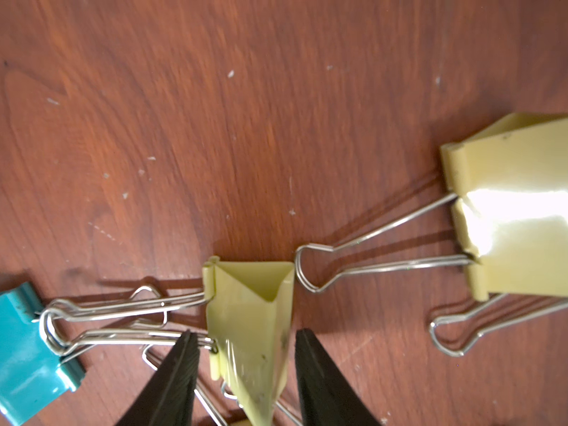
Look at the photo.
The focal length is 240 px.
If the gripper pulled the pale yellow clip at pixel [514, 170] sideways toward itself, which way would the pale yellow clip slide, right or left, from the camera's view?
Answer:
left
Is the pale yellow clip inside a full-height crop that spans from the image's right edge to the gripper?
Answer:
yes
